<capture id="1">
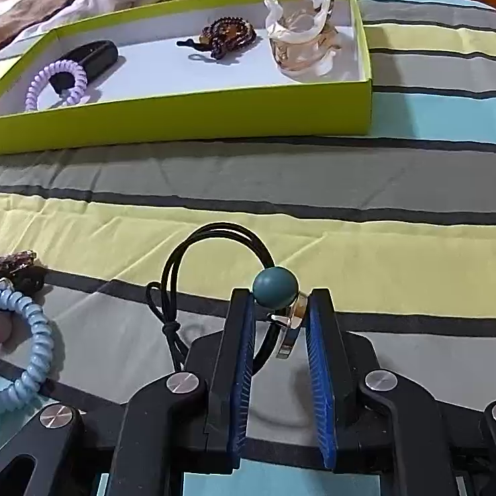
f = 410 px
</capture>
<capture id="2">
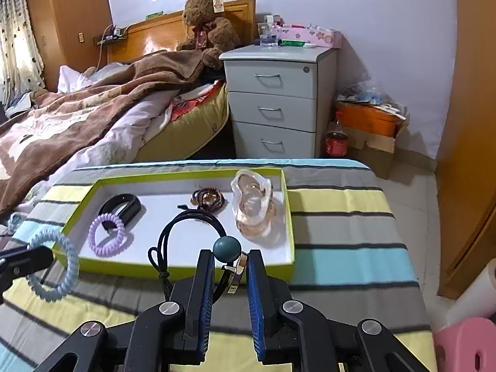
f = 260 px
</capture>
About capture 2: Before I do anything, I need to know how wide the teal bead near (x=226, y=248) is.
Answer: 1.3 cm
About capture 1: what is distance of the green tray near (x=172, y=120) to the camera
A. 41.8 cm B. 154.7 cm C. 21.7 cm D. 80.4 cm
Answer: C
